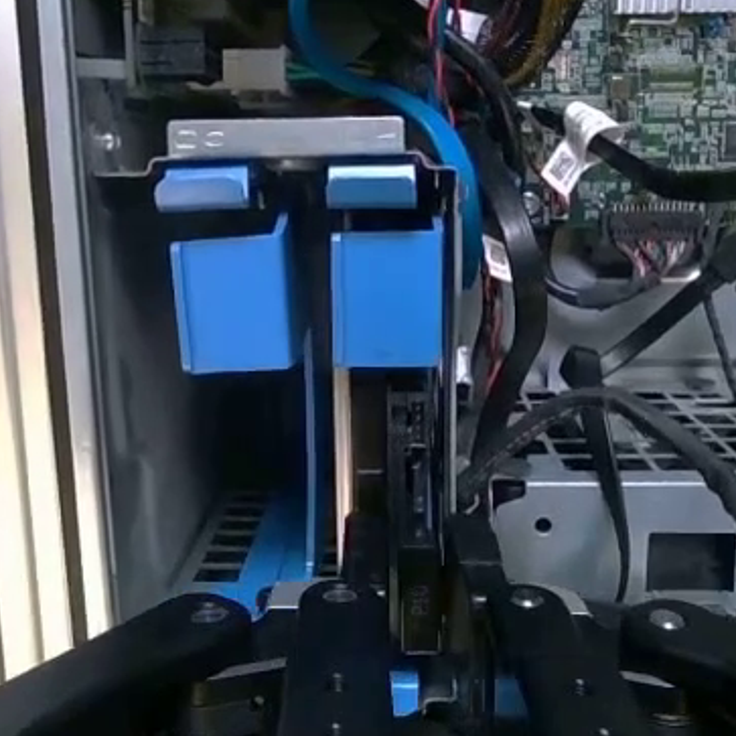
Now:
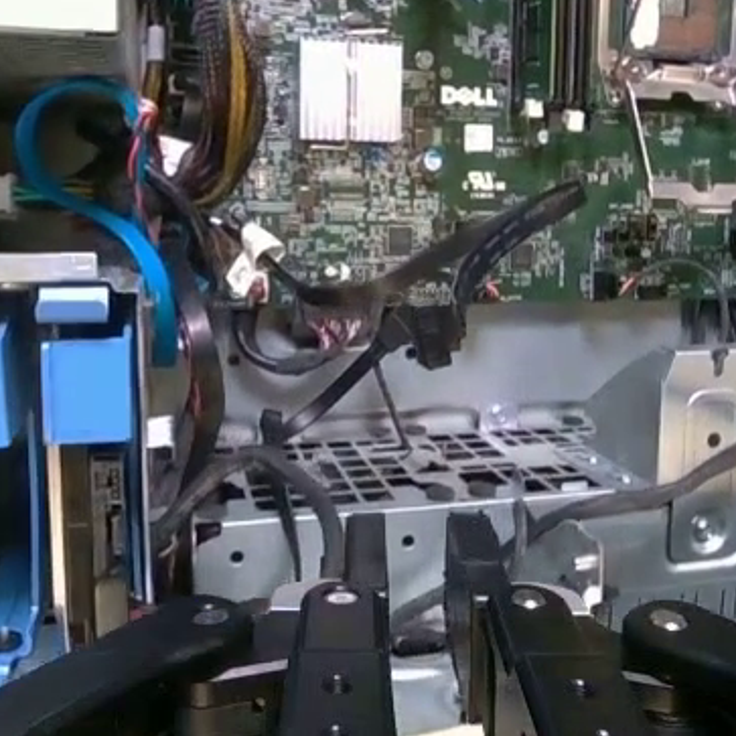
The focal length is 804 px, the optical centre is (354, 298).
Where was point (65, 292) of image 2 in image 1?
[363, 170]
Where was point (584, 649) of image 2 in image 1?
on the gripper
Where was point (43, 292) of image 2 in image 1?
[334, 172]
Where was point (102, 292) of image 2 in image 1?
[408, 171]
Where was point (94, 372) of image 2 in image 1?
[396, 274]
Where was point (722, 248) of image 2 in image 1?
out of view
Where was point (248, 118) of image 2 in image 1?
out of view
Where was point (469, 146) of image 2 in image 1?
out of view
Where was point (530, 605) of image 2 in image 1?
on the gripper
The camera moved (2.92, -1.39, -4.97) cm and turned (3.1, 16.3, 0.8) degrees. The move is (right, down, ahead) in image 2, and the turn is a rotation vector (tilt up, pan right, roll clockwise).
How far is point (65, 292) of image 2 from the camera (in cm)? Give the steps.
In image 1: (363, 170)
Lens distortion: small
With the camera's turn undone = (363, 170) rotated by (-3.1, -16.3, -0.8) degrees = (128, 212)
Shift in y = 212 - 292 = -80 px
Pixels from centre = 212 - 298 = -86 px
Depth = (focal length * move down - pixels from centre * move ahead) / shift = (804 * (-1.39) - (-86) * (-4.97)) / (-80) = (-1117.56 - 427.42) / (-80) = -1544.98 / (-80) = 19.3 cm
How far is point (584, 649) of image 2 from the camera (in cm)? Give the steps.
In image 1: it moves with the camera, so can't triangulate
Depth by eye ≈ 10.1 cm
